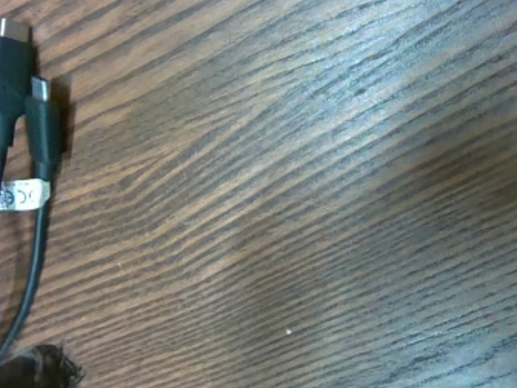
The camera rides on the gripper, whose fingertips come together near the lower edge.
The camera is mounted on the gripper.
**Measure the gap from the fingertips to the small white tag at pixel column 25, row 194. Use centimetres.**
Something like 13.3 cm.

